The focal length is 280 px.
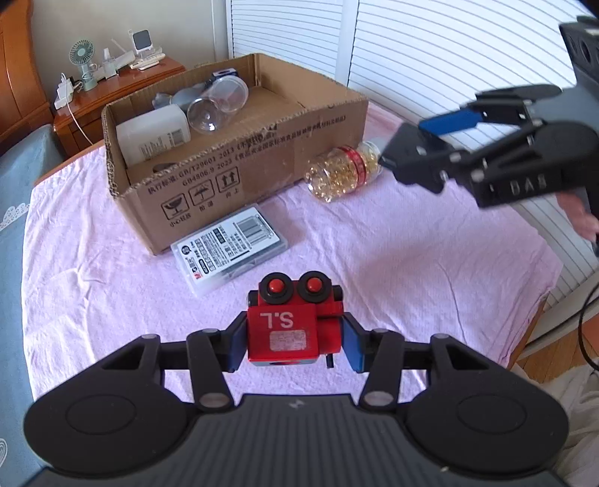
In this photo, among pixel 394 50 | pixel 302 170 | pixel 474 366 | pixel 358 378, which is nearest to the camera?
pixel 474 366

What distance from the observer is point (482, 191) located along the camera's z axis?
4.39 inches

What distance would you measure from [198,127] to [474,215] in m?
0.336

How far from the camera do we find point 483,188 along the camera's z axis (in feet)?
0.361

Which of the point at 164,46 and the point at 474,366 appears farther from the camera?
the point at 164,46

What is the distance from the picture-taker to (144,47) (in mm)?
692

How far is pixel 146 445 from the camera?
0.040 meters

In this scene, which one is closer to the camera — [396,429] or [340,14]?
[396,429]

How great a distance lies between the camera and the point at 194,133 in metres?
0.308

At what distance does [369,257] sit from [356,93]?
0.563 ft

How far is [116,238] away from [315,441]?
27.0 centimetres

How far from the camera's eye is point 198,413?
5.6 centimetres

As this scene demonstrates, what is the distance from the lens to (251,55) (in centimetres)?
36.5

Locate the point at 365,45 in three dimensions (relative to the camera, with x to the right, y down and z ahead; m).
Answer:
(0.169, -0.498, 0.524)

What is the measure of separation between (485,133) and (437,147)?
381 mm

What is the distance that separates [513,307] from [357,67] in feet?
2.136

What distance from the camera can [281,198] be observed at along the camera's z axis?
10.71 inches

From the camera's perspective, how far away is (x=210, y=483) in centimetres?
3.4

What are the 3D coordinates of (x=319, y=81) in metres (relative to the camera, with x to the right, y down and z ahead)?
(0.029, -0.205, 0.291)

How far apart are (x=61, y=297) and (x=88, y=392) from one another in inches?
9.04

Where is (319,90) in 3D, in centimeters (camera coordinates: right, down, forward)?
(2.9, -19.7, 30.2)

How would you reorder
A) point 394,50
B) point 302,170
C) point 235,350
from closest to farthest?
point 235,350 → point 302,170 → point 394,50
